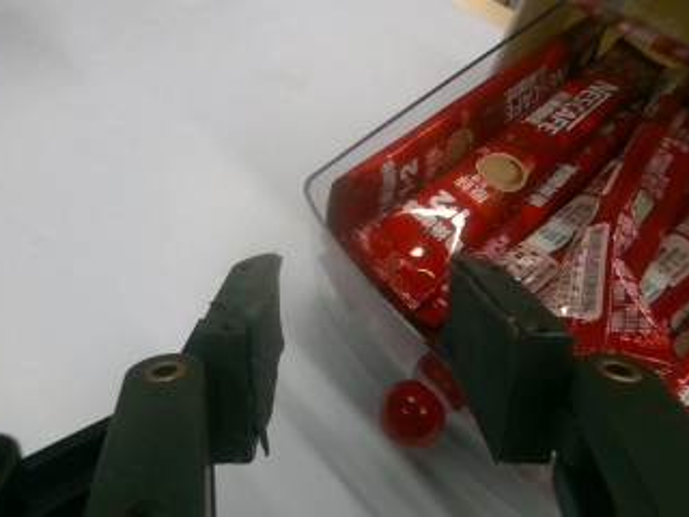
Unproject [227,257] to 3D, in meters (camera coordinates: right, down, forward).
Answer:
(-0.048, 0.000, 0.190)

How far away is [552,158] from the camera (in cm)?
15.7

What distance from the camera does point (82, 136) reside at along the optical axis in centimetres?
21.9

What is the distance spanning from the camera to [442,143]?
149 millimetres

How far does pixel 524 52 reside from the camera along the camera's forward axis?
0.540ft

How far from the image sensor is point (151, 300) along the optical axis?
0.173 m

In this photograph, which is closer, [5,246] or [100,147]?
[5,246]

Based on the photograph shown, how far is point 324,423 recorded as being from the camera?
0.156 meters

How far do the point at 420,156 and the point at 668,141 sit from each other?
3.21 inches

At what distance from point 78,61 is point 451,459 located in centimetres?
27.4

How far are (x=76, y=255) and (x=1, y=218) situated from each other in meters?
0.038

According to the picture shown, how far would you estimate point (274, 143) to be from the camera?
0.237 m

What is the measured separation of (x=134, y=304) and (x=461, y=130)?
13.1 cm

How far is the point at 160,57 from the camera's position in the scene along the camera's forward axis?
26.7cm

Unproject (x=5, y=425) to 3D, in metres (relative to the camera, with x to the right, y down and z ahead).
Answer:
(-0.105, 0.052, 0.139)

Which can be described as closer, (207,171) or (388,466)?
(388,466)

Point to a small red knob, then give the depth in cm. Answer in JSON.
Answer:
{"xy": [410, 412], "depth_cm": 12.0}
